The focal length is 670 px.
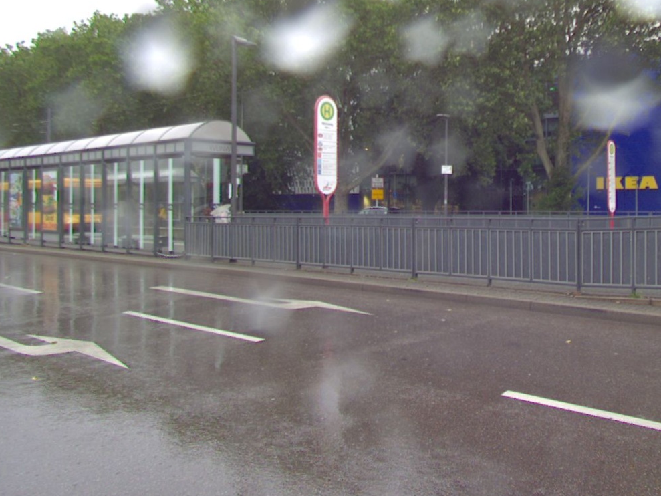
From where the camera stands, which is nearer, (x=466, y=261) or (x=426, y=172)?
(x=466, y=261)

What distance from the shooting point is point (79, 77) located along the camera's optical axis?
58.5m

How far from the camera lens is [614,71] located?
36.5 metres

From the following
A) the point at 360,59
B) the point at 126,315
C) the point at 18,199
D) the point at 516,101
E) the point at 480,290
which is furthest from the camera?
the point at 360,59

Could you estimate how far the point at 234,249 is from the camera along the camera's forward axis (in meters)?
14.0

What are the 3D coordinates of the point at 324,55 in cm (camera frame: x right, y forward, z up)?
(-34, 3934, 1112)

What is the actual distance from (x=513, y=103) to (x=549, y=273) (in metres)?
23.5

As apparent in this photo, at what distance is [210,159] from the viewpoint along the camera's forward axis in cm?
1733

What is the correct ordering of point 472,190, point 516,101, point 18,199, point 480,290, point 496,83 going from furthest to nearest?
point 472,190
point 496,83
point 516,101
point 18,199
point 480,290

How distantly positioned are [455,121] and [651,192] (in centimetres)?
2629

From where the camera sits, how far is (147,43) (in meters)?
55.2

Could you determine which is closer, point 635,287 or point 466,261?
point 635,287

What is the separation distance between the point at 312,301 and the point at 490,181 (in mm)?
38464

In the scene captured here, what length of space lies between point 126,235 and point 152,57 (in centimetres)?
3160

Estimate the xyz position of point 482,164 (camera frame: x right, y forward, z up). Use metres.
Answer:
(11.08, 47.40, 5.86)

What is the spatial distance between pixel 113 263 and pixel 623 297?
1224 centimetres

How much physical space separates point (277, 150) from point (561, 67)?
75.0 feet

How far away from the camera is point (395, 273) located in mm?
10716

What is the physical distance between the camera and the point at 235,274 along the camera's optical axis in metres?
12.8

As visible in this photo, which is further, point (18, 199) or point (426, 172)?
point (426, 172)

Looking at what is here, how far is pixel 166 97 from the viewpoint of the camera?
56389mm

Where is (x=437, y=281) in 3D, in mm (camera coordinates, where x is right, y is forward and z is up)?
(1615, 9977, -495)

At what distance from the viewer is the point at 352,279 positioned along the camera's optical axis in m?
10.9
